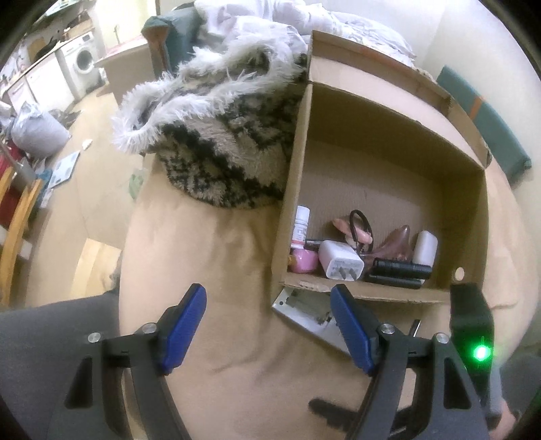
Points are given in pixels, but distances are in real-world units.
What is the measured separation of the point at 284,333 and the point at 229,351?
0.204 feet

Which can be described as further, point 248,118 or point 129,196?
point 129,196

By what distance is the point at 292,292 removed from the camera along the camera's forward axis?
0.22m

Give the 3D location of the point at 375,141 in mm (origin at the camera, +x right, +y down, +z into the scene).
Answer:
(137, -113, 223)

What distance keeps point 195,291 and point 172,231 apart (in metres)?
0.17

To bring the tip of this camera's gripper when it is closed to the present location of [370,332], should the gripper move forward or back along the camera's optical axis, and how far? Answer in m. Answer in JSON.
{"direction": "back", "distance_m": 0.064}

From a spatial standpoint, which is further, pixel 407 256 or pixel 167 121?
pixel 407 256

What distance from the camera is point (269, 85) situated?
20.6 cm

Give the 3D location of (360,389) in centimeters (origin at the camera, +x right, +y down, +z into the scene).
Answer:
(11.0, 19.0, 17.8)

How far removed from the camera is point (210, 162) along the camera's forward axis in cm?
23.4

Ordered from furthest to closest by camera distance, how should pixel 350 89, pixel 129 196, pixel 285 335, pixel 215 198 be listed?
pixel 129 196 > pixel 215 198 > pixel 285 335 > pixel 350 89

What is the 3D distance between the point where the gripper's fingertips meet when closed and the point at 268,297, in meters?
0.10

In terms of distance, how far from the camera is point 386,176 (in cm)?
26.2

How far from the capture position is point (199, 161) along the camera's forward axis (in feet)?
0.79

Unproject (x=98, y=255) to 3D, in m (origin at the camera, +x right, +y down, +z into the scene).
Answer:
(-0.574, 0.086, 0.529)

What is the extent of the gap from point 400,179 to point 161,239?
0.35 meters

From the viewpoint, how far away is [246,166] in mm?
228

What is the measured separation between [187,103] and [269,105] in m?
0.10

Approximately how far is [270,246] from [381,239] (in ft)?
0.49

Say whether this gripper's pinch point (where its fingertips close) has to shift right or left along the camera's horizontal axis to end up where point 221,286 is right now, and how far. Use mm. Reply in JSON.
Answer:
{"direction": "left", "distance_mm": 51}

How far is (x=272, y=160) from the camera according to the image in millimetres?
229

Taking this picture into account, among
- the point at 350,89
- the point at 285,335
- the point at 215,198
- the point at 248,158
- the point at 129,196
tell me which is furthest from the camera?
the point at 129,196

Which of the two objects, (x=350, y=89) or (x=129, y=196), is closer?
(x=350, y=89)

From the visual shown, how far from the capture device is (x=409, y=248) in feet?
0.81

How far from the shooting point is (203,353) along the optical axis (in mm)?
186

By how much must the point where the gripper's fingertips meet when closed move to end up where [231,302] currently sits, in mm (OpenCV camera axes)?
(-39, 43, 83)

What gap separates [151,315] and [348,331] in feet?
0.70
